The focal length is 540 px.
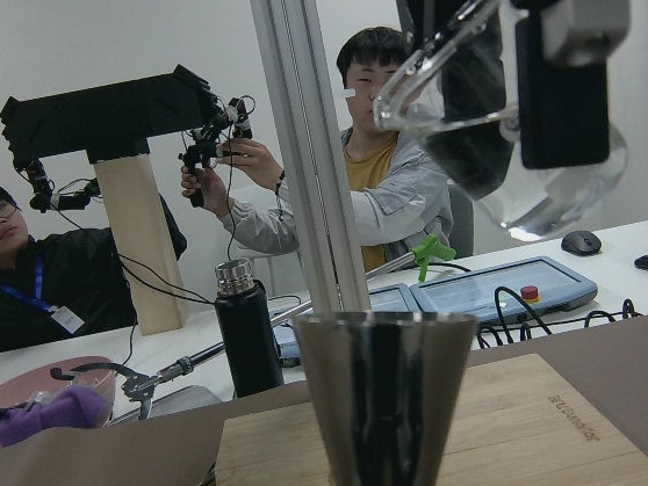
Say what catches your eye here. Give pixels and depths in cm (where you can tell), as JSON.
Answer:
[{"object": "glass", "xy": [504, 104]}, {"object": "jigger", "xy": [382, 407], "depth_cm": 11.5}]

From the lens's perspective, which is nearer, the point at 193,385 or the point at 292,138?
the point at 292,138

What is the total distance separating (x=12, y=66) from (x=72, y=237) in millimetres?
1234

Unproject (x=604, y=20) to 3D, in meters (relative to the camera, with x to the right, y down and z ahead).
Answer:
(0.075, -0.060, 0.141)

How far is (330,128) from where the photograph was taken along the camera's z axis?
539 mm

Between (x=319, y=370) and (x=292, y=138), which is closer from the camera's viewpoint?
(x=319, y=370)

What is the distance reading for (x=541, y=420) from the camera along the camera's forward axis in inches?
17.56

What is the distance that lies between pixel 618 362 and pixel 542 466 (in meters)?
0.20

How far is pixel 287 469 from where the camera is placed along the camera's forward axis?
0.45 meters

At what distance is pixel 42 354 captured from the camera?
1245 millimetres

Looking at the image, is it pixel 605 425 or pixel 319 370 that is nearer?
pixel 319 370

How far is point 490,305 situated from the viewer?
3.036 feet

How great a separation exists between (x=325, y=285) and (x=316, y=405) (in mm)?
446

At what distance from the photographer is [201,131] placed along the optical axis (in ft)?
3.75

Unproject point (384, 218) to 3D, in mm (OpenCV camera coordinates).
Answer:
(140, -56, 1238)

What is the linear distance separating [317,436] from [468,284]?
636 millimetres

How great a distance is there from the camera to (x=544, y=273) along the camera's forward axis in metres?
1.03

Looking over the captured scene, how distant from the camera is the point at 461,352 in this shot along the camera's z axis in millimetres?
120
